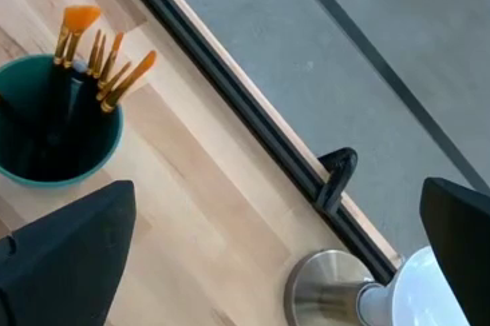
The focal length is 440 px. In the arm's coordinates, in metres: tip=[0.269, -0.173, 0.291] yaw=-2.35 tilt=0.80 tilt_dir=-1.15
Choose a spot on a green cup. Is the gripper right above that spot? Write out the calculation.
Green cup: at (47, 138)
Spot straight below the gripper: (137, 269)
Offset right in the picture ≈ -0.084 m
Offset up in the picture ≈ 0.089 m
Picture right, in the arm's axes = (cos(yaw), sin(yaw)) = (cos(-2.35), sin(-2.35)) = (-0.703, -0.711)
Picture up, in the arm's axes = (-sin(yaw), cos(yaw)) = (0.711, -0.703)
Move = offset right × picture right + offset up × picture up = -0.084 × (-0.703, -0.711) + 0.089 × (0.711, -0.703) = (0.122, -0.003) m
Goal = tip + move = (0.269, -0.173) + (0.122, -0.003) = (0.391, -0.176) m
Length of the move = √(0.122² + (-0.003)²) = 0.122 m
Lined up (within 0.02 m)? 0.122 ≥ 0.02, so no
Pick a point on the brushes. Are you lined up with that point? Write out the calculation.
Brushes: at (97, 59)
Spot straight below the gripper: (137, 269)
Offset right in the picture ≈ -0.054 m
Offset up in the picture ≈ 0.122 m
Picture right, in the arm's axes = (cos(yaw), sin(yaw)) = (cos(-2.35), sin(-2.35)) = (-0.703, -0.711)
Picture up, in the arm's axes = (-sin(yaw), cos(yaw)) = (0.711, -0.703)
Move = offset right × picture right + offset up × picture up = -0.054 × (-0.703, -0.711) + 0.122 × (0.711, -0.703) = (0.125, -0.047) m
Goal = tip + move = (0.269, -0.173) + (0.125, -0.047) = (0.394, -0.220) m
Length of the move = √(0.125² + (-0.047)²) = 0.134 m
Lined up (within 0.02 m)? 0.134 ≥ 0.02, so no
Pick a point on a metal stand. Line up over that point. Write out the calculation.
Metal stand: at (344, 299)
Spot straight below the gripper: (137, 269)
Offset right in the picture ≈ 0.179 m
Offset up in the picture ≈ -0.024 m
Picture right, in the arm's axes = (cos(yaw), sin(yaw)) = (cos(-2.35), sin(-2.35)) = (-0.703, -0.711)
Picture up, in the arm's axes = (-sin(yaw), cos(yaw)) = (0.711, -0.703)
Move = offset right × picture right + offset up × picture up = 0.179 × (-0.703, -0.711) + (-0.024) × (0.711, -0.703) = (-0.143, -0.110) m
Goal = tip + move = (0.269, -0.173) + (-0.143, -0.110) = (0.126, -0.283) m
Length of the move = √((-0.143)² + (-0.110)²) = 0.180 m
Lined up before the move (within 0.02 m)? 0.180 ≥ 0.02, so no
